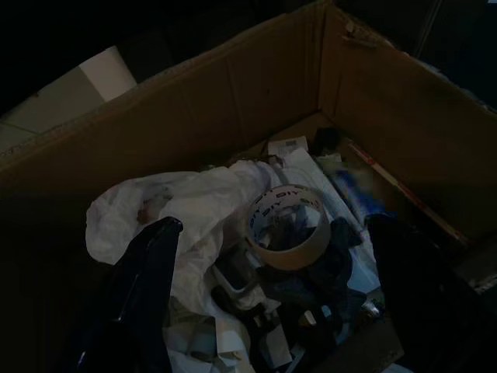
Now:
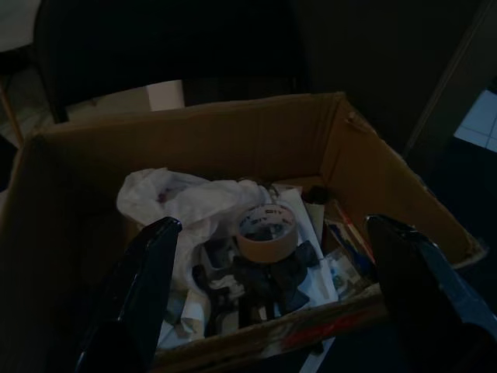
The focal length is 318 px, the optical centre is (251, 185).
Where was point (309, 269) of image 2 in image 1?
[351, 250]
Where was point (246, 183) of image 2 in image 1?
[240, 166]
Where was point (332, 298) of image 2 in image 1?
hidden
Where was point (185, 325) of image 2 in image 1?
[225, 358]
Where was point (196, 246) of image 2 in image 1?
[206, 271]
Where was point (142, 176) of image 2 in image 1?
[107, 203]
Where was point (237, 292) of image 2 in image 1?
[273, 305]
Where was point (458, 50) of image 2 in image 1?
out of view
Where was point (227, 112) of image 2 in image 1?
[184, 78]
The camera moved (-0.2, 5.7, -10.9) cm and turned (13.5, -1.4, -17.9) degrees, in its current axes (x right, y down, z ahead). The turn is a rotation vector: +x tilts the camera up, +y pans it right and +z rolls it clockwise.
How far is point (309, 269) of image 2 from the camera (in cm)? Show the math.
In image 1: (351, 250)
Lens distortion: small
Corrected for the turn = (351, 250) rotated by (-13.5, 1.4, 17.9) degrees = (329, 366)
Disparity in y = 366 - 269 = 97 px
Pixels from centre = 366 - 185 = 181 px
Depth = (focal length * move down - pixels from centre * move ahead) / disparity = (318 * 5.7 - 181 * (-10.9)) / 97 = (1812.6 - (-1972.9)) / 97 = 3785.5 / 97 = 39.0 cm
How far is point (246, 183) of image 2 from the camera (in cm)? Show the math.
In image 1: (240, 166)
Lens distortion: small
Corrected for the turn = (240, 166) rotated by (-13.5, 1.4, 17.9) degrees = (242, 239)
Disparity in y = 239 - 183 = 56 px
Pixels from centre = 239 - 185 = 54 px
Depth = (focal length * move down - pixels from centre * move ahead) / disparity = (318 * 5.7 - 54 * (-10.9)) / 56 = (1812.6 - (-588.6)) / 56 = 2401.2 / 56 = 42.9 cm
